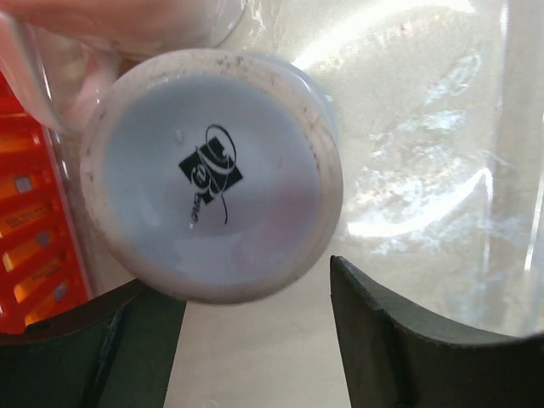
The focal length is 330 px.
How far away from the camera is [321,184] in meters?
0.08

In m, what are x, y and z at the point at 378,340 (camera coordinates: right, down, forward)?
(0.024, 0.032, 0.080)

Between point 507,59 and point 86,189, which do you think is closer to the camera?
point 86,189

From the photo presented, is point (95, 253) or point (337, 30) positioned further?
point (95, 253)

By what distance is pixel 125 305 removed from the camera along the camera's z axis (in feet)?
0.28

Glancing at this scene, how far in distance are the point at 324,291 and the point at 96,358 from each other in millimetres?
147

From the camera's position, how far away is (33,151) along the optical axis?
0.506 feet

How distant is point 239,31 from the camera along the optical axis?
0.521 ft

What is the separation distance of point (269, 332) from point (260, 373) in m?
0.03

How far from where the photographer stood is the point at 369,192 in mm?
181

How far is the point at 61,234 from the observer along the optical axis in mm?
170

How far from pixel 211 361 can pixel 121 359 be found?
0.15m

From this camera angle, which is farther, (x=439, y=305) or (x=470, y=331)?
(x=439, y=305)

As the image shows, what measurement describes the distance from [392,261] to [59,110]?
19.9 cm

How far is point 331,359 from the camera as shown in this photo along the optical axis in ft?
0.70

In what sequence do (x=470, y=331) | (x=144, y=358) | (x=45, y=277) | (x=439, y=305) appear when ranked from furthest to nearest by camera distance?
(x=439, y=305) → (x=45, y=277) → (x=144, y=358) → (x=470, y=331)

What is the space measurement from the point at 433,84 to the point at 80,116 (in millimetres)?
168

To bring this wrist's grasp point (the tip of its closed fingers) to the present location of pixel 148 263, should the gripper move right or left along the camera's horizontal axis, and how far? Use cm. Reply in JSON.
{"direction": "left", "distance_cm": 2.6}

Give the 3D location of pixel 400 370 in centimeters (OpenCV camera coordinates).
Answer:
(2.5, 3.3, 6.6)

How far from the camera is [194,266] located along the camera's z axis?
89 millimetres

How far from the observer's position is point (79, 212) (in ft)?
0.61

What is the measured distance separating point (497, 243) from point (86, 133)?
20.7 cm

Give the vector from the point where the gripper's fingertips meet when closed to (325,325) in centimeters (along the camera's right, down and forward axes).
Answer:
(3.9, 5.0, 5.9)

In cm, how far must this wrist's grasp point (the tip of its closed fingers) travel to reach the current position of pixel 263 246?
6.3

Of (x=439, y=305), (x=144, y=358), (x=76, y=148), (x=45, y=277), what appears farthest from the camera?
(x=439, y=305)

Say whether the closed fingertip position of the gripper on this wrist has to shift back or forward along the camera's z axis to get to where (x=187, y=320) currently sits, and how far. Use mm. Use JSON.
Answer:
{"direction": "forward", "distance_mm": 60}

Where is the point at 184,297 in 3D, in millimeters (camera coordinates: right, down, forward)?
(-26, 25, 91)
